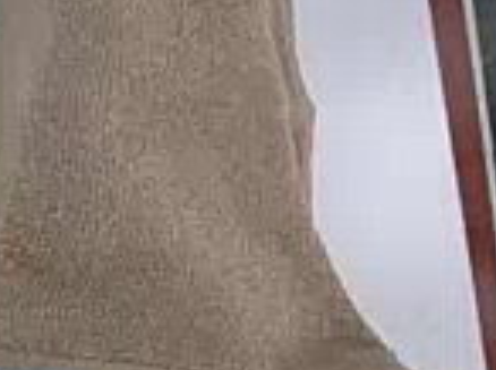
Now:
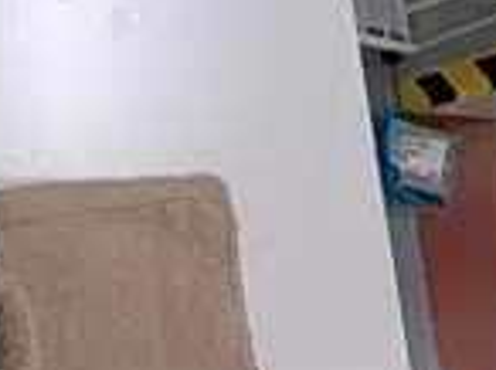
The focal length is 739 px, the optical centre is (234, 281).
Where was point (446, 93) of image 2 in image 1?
out of view
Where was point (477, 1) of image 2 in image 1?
out of view
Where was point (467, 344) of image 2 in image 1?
hidden
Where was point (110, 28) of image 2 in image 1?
out of view
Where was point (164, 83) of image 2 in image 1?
out of view
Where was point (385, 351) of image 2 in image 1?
out of view
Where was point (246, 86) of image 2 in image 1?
out of view
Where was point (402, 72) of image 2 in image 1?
out of view
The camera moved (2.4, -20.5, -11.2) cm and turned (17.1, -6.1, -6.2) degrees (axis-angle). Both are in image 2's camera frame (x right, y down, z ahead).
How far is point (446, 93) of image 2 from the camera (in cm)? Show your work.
In image 1: out of view, so can't triangulate
Estimated depth: about 216.3 cm
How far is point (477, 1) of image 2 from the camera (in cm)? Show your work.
In image 1: out of view, so can't triangulate
Estimated depth: about 199.2 cm
